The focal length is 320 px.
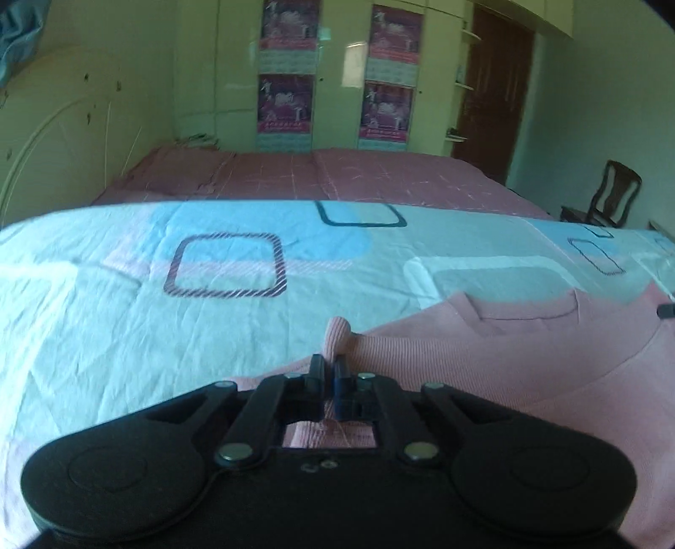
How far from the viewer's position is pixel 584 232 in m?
0.482

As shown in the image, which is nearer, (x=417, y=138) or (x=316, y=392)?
(x=316, y=392)

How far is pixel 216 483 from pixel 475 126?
135.46 inches

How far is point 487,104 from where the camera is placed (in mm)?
2520

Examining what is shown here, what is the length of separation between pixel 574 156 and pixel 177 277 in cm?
331.8

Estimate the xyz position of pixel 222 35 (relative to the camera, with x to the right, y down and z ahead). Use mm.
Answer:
(-741, -1716, 1540)

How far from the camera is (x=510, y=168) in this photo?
300.8cm

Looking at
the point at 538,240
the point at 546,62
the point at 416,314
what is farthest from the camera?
the point at 546,62

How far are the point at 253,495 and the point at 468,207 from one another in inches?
47.28

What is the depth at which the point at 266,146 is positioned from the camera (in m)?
2.117

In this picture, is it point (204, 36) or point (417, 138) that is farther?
point (417, 138)

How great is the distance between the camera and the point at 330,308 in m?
0.246

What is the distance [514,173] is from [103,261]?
3.856m

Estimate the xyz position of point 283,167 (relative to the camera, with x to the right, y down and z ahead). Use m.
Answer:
(-0.234, -0.588, 1.467)

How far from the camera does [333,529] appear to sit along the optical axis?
0.040m

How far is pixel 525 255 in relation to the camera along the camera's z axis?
0.358 metres

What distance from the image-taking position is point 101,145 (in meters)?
0.904

